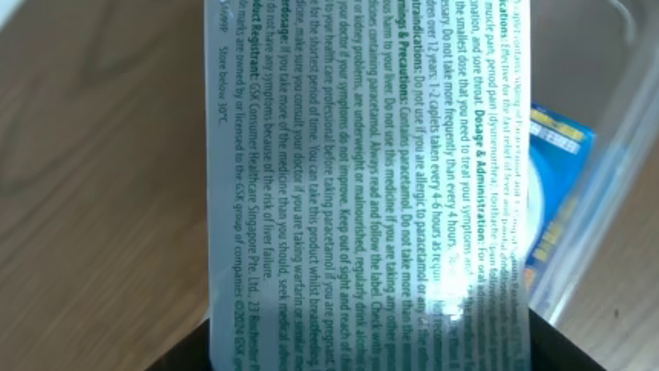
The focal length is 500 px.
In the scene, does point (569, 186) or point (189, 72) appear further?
point (189, 72)

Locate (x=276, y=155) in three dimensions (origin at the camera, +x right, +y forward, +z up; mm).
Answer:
(-8, 77, 5)

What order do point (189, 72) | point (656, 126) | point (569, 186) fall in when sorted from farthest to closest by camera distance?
point (189, 72)
point (656, 126)
point (569, 186)

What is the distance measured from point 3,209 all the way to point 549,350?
17.12 inches

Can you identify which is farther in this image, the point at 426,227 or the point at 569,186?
the point at 569,186

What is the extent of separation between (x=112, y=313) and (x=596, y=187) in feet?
1.090

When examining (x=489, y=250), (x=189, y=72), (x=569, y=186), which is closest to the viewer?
(x=489, y=250)

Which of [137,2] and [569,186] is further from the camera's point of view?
[137,2]

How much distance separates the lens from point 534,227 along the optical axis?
26.5 centimetres

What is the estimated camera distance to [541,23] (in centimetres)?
30.9

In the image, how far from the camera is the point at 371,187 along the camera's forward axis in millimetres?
76

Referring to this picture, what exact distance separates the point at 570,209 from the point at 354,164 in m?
0.253

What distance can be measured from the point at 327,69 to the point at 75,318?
1.188 ft

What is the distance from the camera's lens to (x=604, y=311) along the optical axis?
0.279 metres

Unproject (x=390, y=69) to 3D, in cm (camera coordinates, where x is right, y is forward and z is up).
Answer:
(0.9, 7.5, 1.8)

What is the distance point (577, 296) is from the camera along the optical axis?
0.284m

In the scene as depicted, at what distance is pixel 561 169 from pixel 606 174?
46 millimetres

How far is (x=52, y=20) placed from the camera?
0.416 m

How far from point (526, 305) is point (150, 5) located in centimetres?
39.7

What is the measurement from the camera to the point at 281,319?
7.7 cm

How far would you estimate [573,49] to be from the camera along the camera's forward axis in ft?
0.989

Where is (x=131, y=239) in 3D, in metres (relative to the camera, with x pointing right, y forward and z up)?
(-0.141, 0.367, -0.038)

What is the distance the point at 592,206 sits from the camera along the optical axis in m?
0.288
